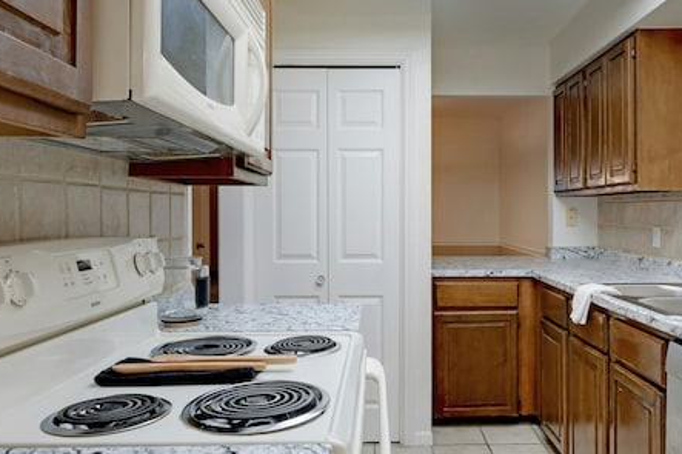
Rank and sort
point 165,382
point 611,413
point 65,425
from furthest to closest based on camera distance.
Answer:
point 611,413
point 165,382
point 65,425

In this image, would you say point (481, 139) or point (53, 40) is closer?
point (53, 40)

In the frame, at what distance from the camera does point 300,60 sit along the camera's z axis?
286 cm

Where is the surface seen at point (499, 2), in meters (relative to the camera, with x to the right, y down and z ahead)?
(0.86, -1.22, 2.79)

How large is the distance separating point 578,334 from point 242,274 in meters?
1.67

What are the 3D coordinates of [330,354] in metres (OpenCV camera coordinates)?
(-0.02, 0.30, 1.26)

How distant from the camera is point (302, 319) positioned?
169cm

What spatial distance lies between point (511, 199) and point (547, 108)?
1.67 m

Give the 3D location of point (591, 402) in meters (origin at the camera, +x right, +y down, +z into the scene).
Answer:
(1.03, 0.72, 2.10)

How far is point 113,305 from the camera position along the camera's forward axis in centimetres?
123

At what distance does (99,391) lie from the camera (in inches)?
41.6

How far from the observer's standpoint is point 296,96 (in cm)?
291

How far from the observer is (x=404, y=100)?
283 centimetres

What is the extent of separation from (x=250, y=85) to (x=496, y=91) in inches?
105

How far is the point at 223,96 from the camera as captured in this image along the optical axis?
1108mm

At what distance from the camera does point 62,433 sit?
832mm

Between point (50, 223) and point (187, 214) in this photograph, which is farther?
point (187, 214)

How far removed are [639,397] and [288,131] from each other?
2.07 m

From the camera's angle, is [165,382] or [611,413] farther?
[611,413]

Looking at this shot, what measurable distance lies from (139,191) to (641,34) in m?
2.30

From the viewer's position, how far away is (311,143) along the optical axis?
291 cm

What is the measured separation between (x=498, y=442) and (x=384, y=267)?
1.12 m

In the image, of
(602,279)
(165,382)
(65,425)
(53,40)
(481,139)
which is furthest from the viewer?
(481,139)
